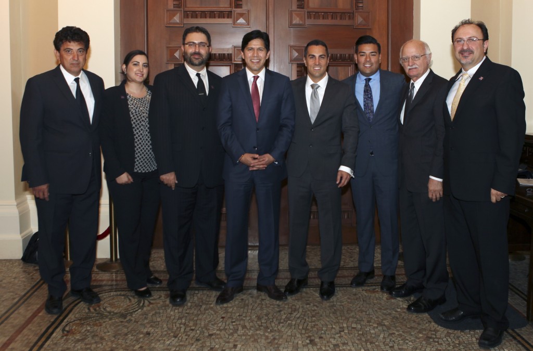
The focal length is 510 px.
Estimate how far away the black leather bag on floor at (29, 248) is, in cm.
440.6
